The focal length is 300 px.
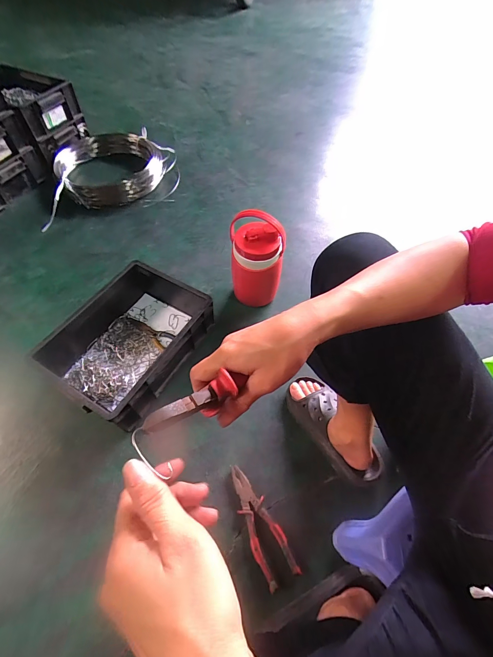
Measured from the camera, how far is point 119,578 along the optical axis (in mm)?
157

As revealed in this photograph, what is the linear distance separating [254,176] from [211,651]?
4.210 ft

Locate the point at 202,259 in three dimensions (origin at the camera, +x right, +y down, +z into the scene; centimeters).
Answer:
(-14.1, -22.1, 95.8)

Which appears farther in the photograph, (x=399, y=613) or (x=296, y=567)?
(x=296, y=567)

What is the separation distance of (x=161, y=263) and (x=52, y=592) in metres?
0.79

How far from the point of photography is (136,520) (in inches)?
6.99

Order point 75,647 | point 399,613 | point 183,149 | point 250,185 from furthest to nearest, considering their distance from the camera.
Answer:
point 183,149 > point 250,185 > point 75,647 > point 399,613

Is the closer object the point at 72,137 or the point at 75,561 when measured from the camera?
the point at 75,561

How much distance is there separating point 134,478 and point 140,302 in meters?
0.71

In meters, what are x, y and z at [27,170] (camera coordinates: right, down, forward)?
(-0.779, -0.561, 1.075)

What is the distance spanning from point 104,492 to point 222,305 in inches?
20.59

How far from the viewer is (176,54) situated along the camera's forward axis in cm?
175.0

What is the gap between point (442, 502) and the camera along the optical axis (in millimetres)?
357

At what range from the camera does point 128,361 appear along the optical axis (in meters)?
0.74

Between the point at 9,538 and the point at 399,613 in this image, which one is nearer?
the point at 399,613

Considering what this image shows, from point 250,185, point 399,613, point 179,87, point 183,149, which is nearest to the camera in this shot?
point 399,613

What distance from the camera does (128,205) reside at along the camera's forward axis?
1.07 metres

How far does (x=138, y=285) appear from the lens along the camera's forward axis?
83.1 centimetres

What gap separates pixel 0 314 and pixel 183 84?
1564 mm

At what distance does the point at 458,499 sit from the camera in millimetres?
337

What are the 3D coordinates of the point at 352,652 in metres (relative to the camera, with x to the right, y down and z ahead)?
(0.092, 0.281, 0.262)

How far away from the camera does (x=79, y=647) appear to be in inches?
18.01

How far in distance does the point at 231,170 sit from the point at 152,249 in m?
0.48
